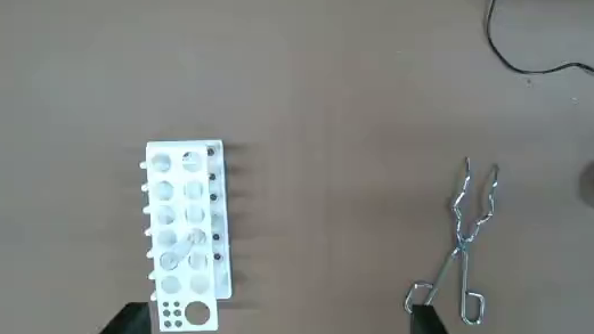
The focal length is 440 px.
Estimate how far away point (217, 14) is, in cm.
57.0
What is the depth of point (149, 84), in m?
0.58
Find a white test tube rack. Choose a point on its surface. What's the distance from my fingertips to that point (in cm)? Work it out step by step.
Where the fingertips would meet: pixel (284, 310), depth: about 15.6 cm
White test tube rack: pixel (186, 235), depth: about 51.0 cm
Forward = object depth - fingertip depth = 51.0 - 15.6 = 35.4 cm
Right of the fingertips: about -13.1 cm
Down from the fingertips: about 2.8 cm
Distance = sqrt(forward^2 + right^2 + down^2) = sqrt(35.4^2 + (-13.1)^2 + 2.8^2) = 37.8 cm
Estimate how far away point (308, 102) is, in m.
0.58
